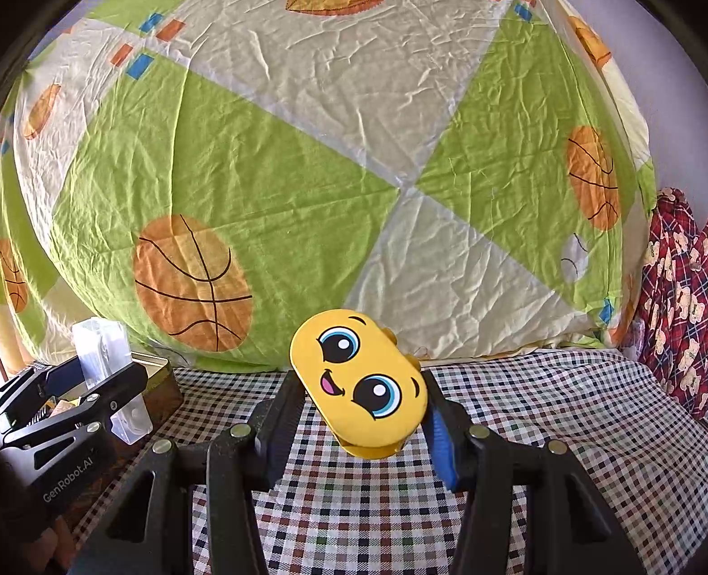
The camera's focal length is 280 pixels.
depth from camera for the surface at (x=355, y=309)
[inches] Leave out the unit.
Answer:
11.1
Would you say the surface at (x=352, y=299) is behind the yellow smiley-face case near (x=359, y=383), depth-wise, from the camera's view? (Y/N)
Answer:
Y
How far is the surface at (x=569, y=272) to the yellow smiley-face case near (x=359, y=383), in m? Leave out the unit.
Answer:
0.353
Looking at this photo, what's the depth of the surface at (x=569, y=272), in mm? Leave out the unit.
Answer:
289
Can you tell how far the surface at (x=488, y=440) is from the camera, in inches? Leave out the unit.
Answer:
2.6
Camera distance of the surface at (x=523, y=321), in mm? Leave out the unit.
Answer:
299
